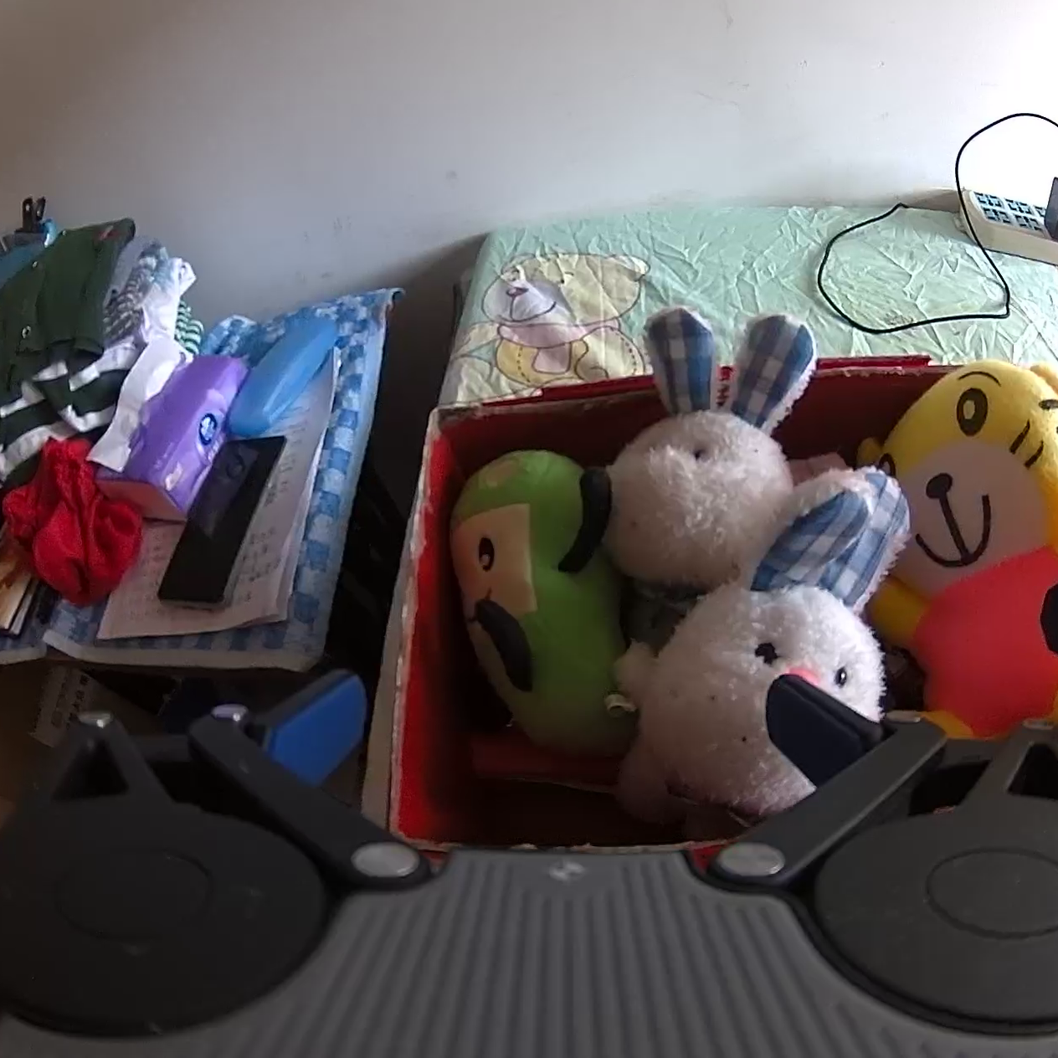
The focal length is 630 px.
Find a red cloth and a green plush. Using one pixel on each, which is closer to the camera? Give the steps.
Red cloth: pixel (84, 538), depth ≈ 41.2 cm
Green plush: pixel (540, 588), depth ≈ 22.9 cm
Comparison: 22.9 < 41.2
Closer: green plush
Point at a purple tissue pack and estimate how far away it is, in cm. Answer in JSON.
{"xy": [182, 432], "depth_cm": 44.1}
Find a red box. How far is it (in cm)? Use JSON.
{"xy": [447, 711], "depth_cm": 23.5}
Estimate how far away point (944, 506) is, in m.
0.215
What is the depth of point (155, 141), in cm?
48.4
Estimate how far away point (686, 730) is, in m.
0.170
